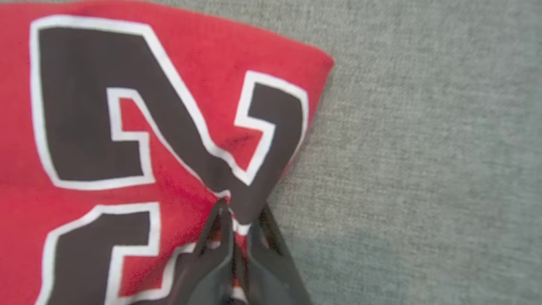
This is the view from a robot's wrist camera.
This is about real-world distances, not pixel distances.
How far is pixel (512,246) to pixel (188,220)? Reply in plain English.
approx 8.8 centimetres
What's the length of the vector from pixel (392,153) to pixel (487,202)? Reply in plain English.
2.8 centimetres or so.
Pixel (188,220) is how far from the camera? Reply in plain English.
Close to 9.3 centimetres.
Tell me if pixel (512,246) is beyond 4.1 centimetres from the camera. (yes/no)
yes
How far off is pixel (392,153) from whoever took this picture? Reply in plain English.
10.0 centimetres.
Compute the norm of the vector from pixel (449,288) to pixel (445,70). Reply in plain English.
~6.1 centimetres
